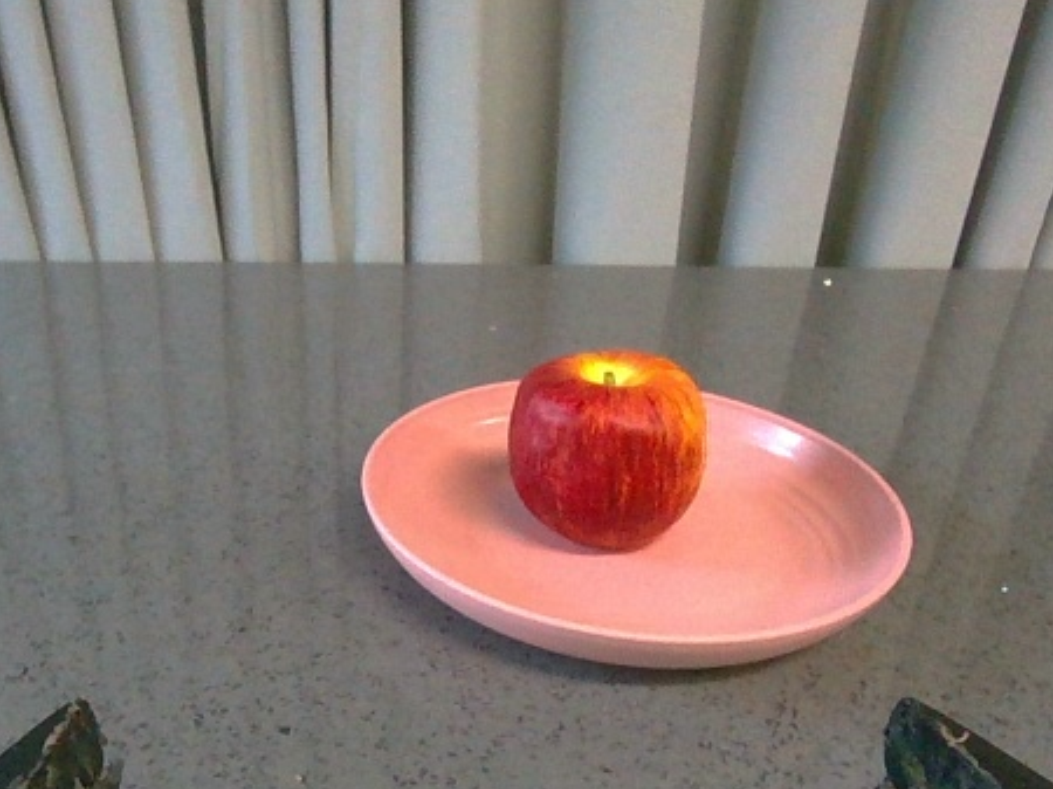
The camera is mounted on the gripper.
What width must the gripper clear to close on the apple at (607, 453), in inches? around 2.7 in
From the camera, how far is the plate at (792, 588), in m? around 0.326 m
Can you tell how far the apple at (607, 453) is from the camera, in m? around 0.310 m
